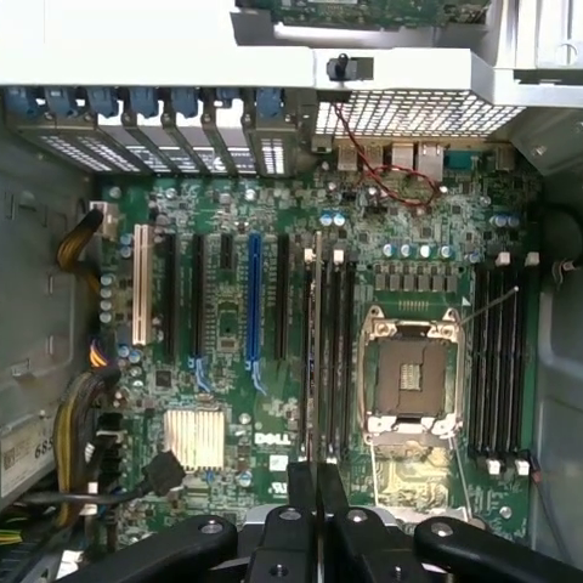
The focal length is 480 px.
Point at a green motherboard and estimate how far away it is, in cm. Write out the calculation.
Position in the image: (218, 389)
Opposite edges: (115, 349), (535, 343)
Size in pixels = sqrt((535 - 115)^2 + (349 - 343)^2) = 420 px
Real size ≈ 31.0 cm
Depth = focal length * real size / size in pixels = 480 * 31.0 / 420 = 35.4 cm
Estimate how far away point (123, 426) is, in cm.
36.0
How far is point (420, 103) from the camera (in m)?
0.26
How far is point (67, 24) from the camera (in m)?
0.37
